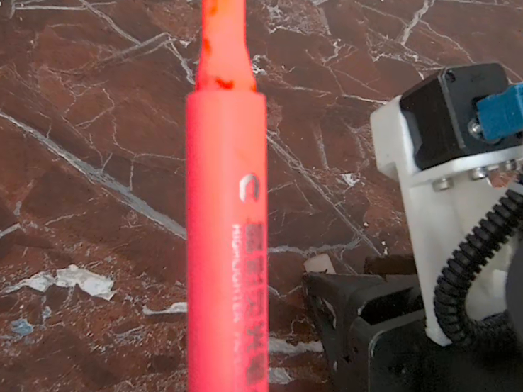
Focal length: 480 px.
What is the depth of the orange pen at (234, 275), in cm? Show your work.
Physical size ≈ 1.3 cm
Opposite edges: (188, 276), (266, 275)
Size in pixels = √((266 − 188)² + (276 − 275)²) = 78 px
Distance = focal length × physical size / size in pixels = 480 × 1.3 / 78 = 8.0 cm
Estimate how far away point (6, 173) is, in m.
0.283
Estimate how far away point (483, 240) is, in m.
0.155
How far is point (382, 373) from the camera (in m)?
0.176
